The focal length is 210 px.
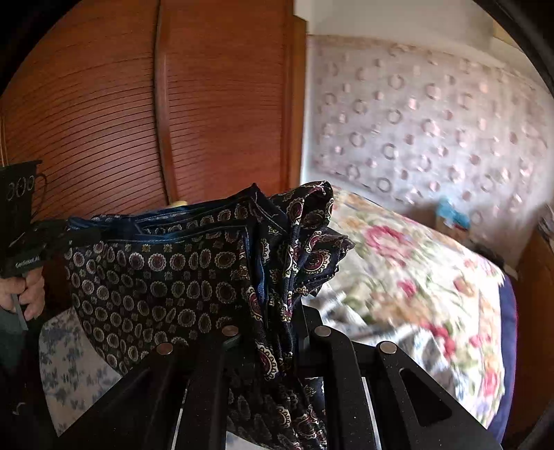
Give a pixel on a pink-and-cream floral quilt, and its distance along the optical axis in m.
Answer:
[416, 270], 0.750 m

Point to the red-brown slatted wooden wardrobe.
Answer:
(104, 104)

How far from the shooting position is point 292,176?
1260 millimetres

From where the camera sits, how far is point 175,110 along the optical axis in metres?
0.582

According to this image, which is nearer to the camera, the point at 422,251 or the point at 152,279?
the point at 152,279

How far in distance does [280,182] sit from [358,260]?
62.8cm

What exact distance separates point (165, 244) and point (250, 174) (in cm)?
89.1

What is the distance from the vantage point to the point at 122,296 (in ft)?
0.465

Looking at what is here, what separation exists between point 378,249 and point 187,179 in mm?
833

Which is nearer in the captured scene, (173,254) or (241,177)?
(173,254)

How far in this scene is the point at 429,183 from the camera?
54.96 inches

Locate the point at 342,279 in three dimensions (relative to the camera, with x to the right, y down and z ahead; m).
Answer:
(0.230, 0.148, 0.717)

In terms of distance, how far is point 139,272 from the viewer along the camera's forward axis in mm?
149

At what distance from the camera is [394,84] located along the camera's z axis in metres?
1.195

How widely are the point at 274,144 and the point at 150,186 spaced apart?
646mm

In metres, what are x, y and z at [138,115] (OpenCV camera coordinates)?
(-0.441, -0.389, 0.501)

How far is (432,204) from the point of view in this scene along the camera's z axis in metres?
1.441

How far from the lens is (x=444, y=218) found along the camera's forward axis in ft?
4.081

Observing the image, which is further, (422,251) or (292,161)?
(292,161)
